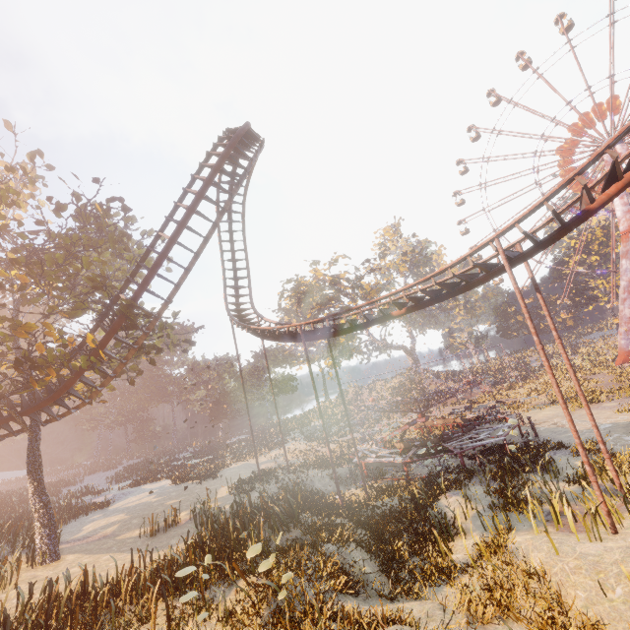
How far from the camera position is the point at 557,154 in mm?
45906

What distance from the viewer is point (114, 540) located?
16.8m

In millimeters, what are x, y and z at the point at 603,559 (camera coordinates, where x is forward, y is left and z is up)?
(7848, -7198, -6094)

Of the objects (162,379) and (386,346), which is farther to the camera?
(162,379)

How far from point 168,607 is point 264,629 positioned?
2.56 metres

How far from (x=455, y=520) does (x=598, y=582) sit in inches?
228

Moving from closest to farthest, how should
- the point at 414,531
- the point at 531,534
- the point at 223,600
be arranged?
the point at 223,600 → the point at 531,534 → the point at 414,531

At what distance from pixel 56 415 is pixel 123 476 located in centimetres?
3364

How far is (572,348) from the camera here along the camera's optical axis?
62.7 metres

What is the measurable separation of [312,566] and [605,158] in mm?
56615

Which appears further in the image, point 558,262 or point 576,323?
point 576,323

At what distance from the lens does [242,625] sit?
7438mm

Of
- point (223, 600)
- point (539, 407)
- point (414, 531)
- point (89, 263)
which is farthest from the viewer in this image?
point (539, 407)

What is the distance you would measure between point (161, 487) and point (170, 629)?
2410cm

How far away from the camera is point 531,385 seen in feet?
137

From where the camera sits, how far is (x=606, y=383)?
30.4 metres

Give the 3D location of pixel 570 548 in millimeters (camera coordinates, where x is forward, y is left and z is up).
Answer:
(8516, -6906, -6320)

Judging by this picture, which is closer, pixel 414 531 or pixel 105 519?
pixel 414 531

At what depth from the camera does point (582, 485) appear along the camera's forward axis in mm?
12227

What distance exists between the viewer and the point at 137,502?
2480 centimetres

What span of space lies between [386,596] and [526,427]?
1907 centimetres

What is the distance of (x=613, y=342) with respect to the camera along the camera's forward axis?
182 ft

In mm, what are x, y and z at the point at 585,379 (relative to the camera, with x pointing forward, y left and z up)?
(31594, -27102, -6467)
